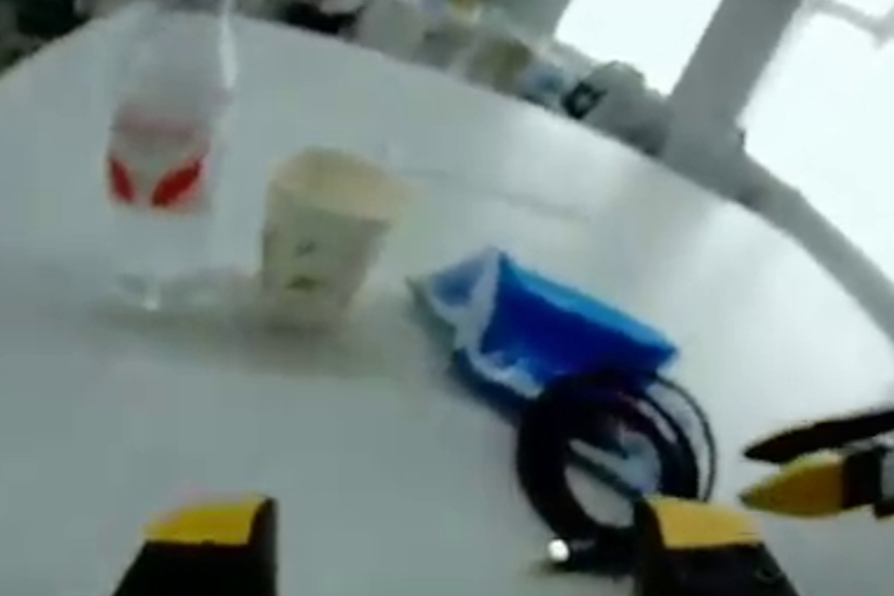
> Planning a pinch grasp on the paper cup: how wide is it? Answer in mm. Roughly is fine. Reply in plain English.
About 58 millimetres.
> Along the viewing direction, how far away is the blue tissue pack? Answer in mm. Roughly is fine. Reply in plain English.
Depth: 286 millimetres.
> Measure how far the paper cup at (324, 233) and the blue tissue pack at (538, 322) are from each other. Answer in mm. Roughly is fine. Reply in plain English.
About 135 millimetres.
